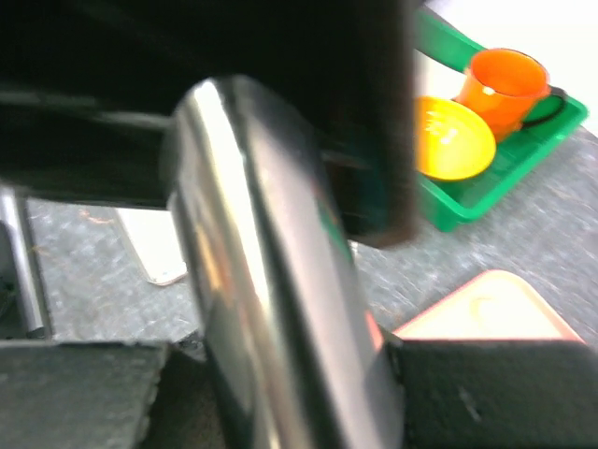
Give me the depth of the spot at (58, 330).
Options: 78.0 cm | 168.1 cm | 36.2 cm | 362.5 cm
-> 36.2 cm
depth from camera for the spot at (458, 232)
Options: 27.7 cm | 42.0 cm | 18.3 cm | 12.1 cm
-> 42.0 cm
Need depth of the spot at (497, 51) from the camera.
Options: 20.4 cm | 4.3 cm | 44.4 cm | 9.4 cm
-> 44.4 cm
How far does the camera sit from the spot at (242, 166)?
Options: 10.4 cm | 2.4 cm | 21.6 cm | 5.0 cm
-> 5.0 cm
